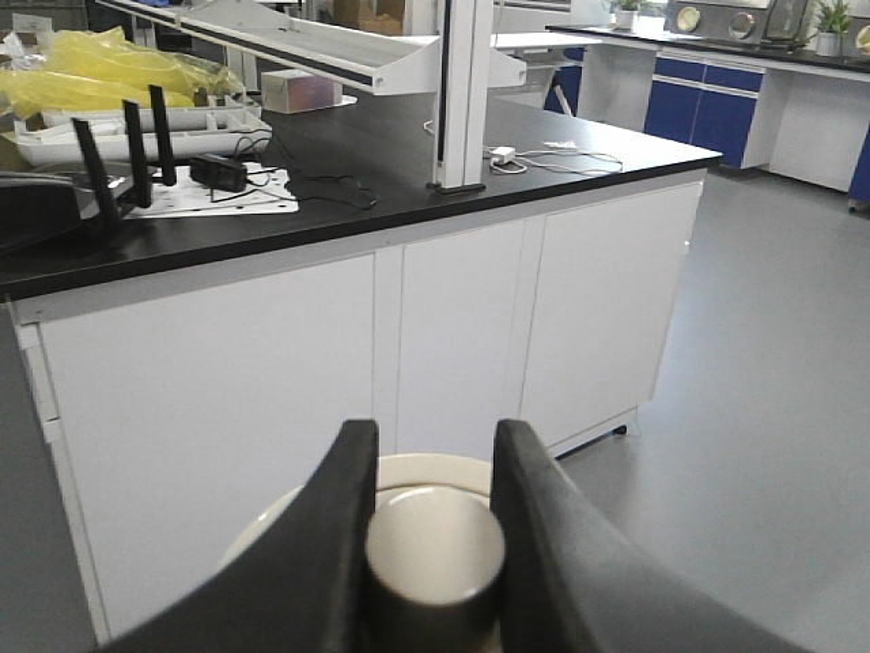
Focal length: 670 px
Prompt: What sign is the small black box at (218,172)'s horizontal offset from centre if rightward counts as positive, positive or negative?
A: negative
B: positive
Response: A

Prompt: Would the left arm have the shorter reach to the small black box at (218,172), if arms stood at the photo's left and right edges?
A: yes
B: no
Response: A

